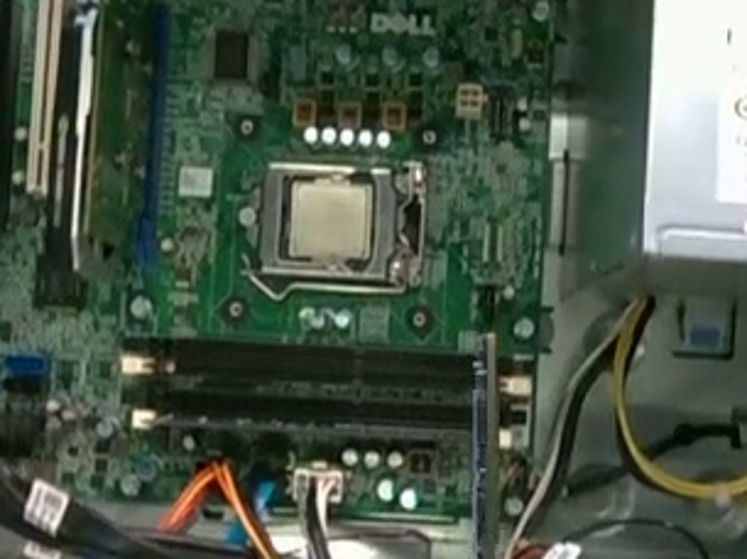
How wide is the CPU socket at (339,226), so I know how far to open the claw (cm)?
about 7 centimetres

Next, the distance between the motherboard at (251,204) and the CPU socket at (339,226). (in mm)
about 38 millimetres

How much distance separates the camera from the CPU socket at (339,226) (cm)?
about 39 centimetres

